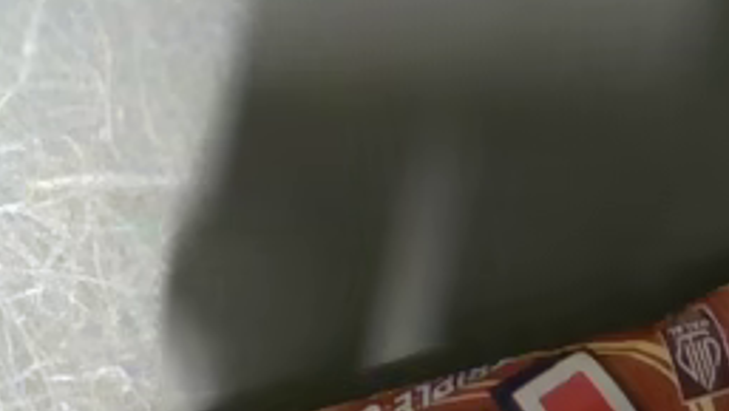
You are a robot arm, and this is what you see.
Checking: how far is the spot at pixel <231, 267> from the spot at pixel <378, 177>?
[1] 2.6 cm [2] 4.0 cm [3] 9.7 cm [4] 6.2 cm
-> 1
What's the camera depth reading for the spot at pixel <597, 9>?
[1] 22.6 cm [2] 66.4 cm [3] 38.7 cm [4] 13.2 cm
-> 4
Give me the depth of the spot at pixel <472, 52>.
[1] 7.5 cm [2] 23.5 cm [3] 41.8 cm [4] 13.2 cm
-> 4
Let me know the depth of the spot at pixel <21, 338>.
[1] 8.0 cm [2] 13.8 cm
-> 2
